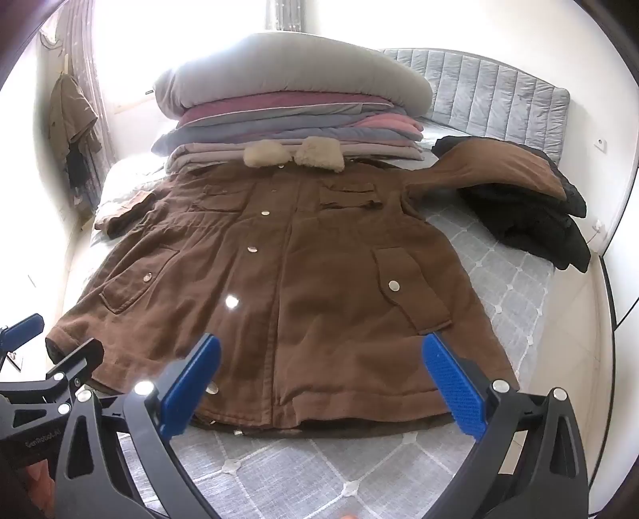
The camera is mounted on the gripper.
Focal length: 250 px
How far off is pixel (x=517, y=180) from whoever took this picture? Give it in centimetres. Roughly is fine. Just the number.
32
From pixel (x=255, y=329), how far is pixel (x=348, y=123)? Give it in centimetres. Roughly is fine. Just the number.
72
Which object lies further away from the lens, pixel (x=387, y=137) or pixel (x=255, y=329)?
pixel (x=387, y=137)
